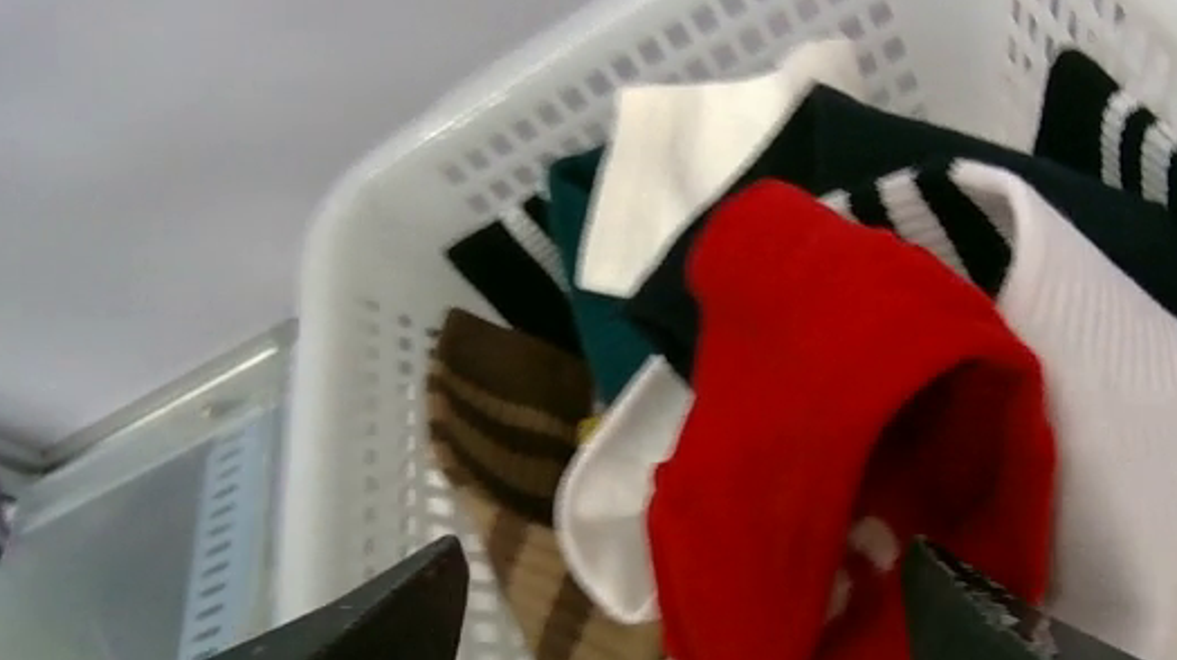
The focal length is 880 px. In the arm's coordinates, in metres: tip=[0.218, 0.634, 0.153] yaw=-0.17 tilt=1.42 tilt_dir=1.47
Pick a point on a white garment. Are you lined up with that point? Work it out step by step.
White garment: at (686, 140)
Spot straight below the gripper: (713, 580)
Gap right in the picture ≈ -0.024 m
Gap up in the picture ≈ 0.163 m
Picture right, in the arm's axes = (cos(yaw), sin(yaw)) = (cos(-0.17), sin(-0.17)) = (0.986, -0.169)
Picture up, in the arm's axes = (-sin(yaw), cos(yaw)) = (0.169, 0.986)
Move = gap right · picture right + gap up · picture up = -0.024 · (0.986, -0.169) + 0.163 · (0.169, 0.986) = (0.004, 0.165) m
Target = tip + move = (0.218, 0.634) + (0.004, 0.165) = (0.222, 0.799) m
Distance to move = √(0.004² + 0.165²) = 0.165 m
Lined up (within 0.02 m)? 0.165 ≥ 0.02, so no
